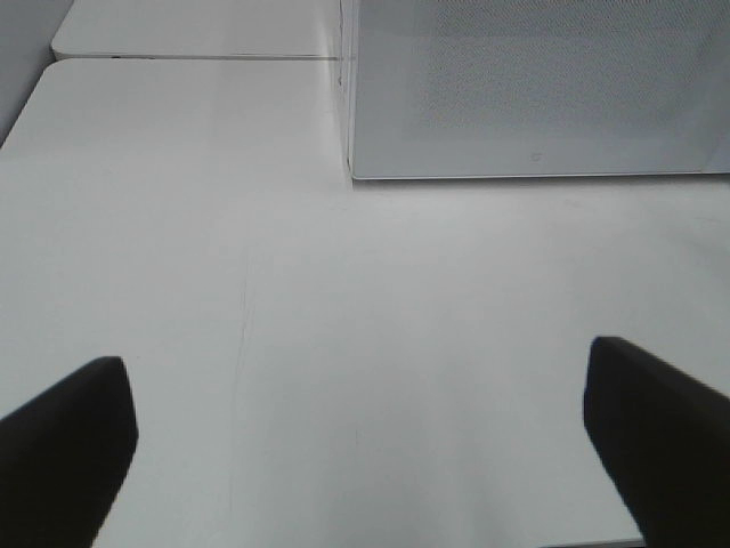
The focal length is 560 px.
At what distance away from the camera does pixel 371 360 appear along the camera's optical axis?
41.5 centimetres

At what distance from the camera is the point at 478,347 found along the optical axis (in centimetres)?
42.6

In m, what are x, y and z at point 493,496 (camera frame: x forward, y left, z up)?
(0.354, -0.081, -0.154)

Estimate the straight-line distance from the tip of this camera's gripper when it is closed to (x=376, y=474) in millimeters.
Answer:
264

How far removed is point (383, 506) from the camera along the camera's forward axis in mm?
347

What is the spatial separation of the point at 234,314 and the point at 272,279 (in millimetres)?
43

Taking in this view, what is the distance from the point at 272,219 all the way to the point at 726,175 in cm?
45.4

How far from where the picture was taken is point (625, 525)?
346mm

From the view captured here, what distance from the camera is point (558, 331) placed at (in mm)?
438

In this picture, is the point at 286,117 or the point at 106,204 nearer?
the point at 106,204

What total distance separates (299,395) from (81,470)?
301mm

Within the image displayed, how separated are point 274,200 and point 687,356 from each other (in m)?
0.362

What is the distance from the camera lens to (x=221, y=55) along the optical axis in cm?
68.3

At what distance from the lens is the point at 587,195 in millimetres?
542

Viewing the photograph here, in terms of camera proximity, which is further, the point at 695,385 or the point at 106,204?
the point at 106,204

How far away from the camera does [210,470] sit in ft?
1.174

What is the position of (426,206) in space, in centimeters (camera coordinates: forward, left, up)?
(52.5, -5.9, 4.0)

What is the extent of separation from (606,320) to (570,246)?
3.09 inches

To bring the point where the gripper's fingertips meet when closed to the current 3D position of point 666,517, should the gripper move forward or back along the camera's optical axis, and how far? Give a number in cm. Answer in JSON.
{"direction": "back", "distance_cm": 2.5}

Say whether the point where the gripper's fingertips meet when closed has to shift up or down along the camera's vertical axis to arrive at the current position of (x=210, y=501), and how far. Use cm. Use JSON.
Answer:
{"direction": "down", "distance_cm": 12.2}

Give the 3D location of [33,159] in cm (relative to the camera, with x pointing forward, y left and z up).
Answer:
(54.6, 31.6, 8.6)

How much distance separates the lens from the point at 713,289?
47.3cm

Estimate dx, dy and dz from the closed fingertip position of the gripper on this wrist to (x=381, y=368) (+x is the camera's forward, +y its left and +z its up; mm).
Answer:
(290, -14, -55)

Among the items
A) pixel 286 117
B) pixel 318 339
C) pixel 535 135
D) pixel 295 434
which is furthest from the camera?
pixel 286 117

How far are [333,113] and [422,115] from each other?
0.164 metres

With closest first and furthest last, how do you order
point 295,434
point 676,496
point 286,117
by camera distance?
point 676,496 < point 295,434 < point 286,117
